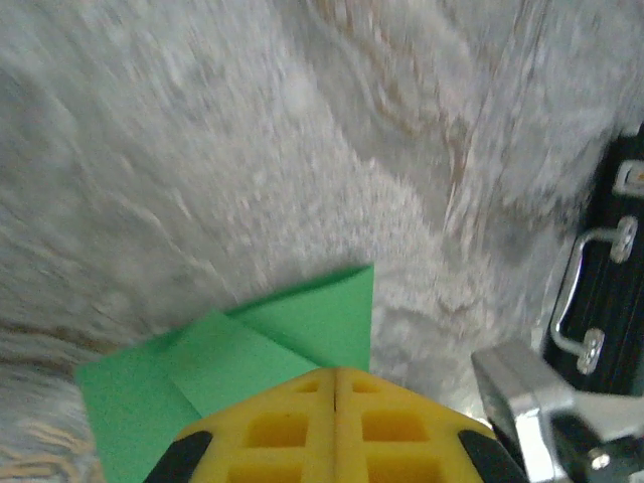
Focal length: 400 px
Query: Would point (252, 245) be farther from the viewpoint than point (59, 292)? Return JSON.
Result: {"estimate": true}
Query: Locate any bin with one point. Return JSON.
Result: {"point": null}
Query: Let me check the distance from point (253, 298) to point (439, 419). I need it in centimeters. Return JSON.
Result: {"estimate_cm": 6.8}
